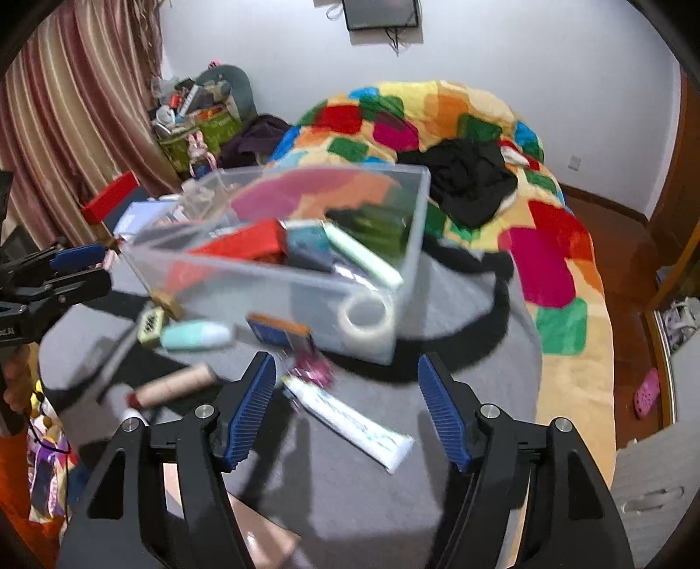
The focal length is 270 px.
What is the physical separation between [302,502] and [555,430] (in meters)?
0.13

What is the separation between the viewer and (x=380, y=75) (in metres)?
1.20

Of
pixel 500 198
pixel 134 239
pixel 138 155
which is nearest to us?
pixel 134 239

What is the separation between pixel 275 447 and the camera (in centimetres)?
14.1

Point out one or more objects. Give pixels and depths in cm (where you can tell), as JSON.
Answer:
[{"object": "tape roll", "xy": [365, 317], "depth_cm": 14.6}, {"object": "clear plastic bin", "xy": [306, 302]}, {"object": "green tube", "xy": [363, 256], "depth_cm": 22.8}, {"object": "beige cylinder", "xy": [175, 385], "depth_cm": 15.7}, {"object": "mint bottle", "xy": [197, 336], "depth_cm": 19.1}, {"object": "white toothpaste tube", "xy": [355, 427], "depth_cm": 13.6}]

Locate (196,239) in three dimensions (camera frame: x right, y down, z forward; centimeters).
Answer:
(-17.6, -6.1, 28.4)

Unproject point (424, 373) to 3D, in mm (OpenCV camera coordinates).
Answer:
(33, 34, 105)

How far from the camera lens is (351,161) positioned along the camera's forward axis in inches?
24.89

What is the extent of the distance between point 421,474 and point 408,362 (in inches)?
3.00

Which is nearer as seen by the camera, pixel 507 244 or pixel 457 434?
pixel 457 434

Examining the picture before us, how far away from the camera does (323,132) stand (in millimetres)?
685

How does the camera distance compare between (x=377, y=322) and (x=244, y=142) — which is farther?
(x=244, y=142)

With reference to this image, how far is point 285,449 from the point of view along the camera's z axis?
0.458 feet

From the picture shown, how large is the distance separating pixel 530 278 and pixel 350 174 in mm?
324

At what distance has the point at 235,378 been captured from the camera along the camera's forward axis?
17.5 centimetres

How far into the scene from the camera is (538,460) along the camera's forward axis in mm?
56

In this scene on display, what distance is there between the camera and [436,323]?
0.19 metres

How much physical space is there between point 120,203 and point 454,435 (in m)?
1.30
